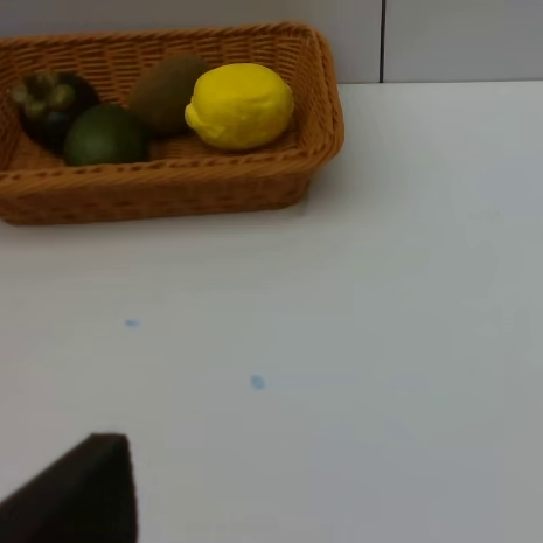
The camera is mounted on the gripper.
* **fingertips to the orange basket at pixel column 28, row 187:** 0.42 m
